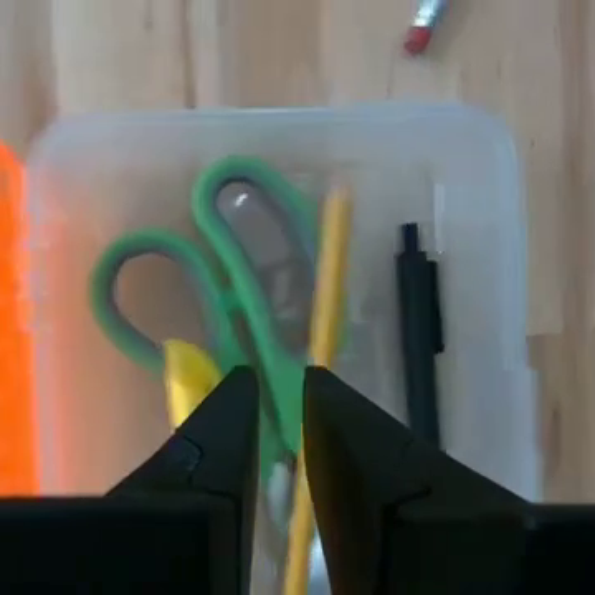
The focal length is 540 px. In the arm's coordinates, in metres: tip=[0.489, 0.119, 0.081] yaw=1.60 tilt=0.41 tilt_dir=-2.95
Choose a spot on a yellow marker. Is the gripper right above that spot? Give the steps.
Yellow marker: pixel (328, 299)
Where the gripper would land: (285, 375)
Offset right in the picture ≈ 0.014 m
Offset up in the picture ≈ 0.023 m
Picture right, in the arm's axes = (cos(yaw), sin(yaw)) = (cos(1.60), sin(1.60)) = (-0.029, 1.000)
Picture up, in the arm's axes = (-sin(yaw), cos(yaw)) = (-1.000, -0.029)
Move = offset right · picture right + offset up · picture up = 0.014 · (-0.029, 1.000) + 0.023 · (-1.000, -0.029) = (-0.023, 0.013) m
Goal = tip + move = (0.489, 0.119) + (-0.023, 0.013) = (0.466, 0.132) m
Distance to move = √((-0.023)² + 0.013²) = 0.026 m
Lined up (within 0.02 m)? 0.026 ≥ 0.02, so no
